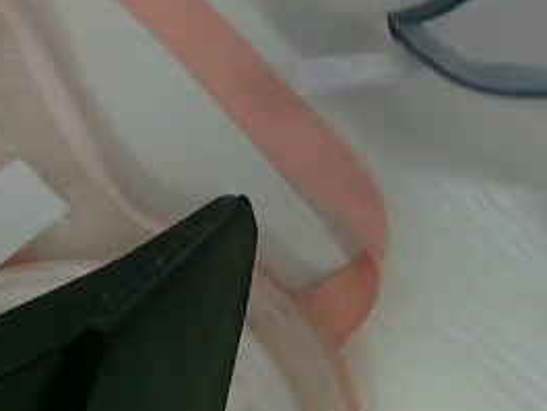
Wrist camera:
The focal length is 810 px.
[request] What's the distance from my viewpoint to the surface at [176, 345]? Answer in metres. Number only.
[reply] 0.114
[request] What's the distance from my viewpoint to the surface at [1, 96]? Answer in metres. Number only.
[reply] 0.267
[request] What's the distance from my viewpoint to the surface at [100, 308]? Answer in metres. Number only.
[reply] 0.099
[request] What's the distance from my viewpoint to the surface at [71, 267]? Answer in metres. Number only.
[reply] 0.257
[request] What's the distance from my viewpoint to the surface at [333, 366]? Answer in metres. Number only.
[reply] 0.262
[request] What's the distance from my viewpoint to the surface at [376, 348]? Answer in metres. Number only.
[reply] 0.267
